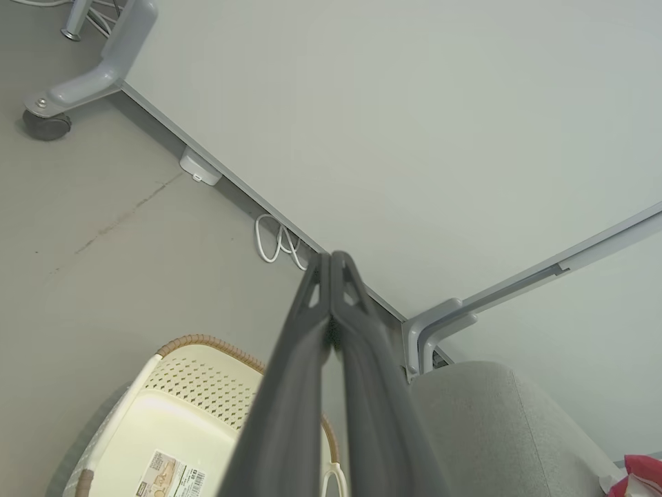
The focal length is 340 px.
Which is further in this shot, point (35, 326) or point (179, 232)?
point (179, 232)

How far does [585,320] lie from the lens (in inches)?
35.34

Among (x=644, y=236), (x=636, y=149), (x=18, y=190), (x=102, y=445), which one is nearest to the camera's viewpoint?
(x=102, y=445)

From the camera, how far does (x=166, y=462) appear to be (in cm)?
45.1

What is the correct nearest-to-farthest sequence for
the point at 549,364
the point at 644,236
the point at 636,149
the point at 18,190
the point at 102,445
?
1. the point at 102,445
2. the point at 18,190
3. the point at 636,149
4. the point at 644,236
5. the point at 549,364

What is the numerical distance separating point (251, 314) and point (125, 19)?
597 mm

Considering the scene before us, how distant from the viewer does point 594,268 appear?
31.32 inches

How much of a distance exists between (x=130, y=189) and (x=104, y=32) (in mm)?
493

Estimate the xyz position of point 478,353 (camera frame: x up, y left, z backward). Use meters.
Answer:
(-0.330, -0.463, -1.048)

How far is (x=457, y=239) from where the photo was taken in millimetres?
801

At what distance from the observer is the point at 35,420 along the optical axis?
15.27 inches

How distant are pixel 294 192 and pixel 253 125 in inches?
6.62

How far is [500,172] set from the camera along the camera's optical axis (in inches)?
26.87

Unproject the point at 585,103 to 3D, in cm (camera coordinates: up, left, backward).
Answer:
(26.5, -46.5, -57.9)

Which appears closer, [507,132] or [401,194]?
[507,132]

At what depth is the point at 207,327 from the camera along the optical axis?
61.2cm

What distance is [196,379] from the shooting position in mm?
471

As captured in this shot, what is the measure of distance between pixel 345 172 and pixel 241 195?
0.302 m

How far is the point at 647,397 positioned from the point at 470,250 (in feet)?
2.932

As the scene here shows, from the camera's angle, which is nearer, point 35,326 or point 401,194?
point 35,326

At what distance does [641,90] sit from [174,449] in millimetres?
951

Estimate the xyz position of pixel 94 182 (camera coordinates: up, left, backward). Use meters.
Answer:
(0.117, 0.421, -0.597)

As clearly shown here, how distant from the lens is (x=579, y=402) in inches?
44.13
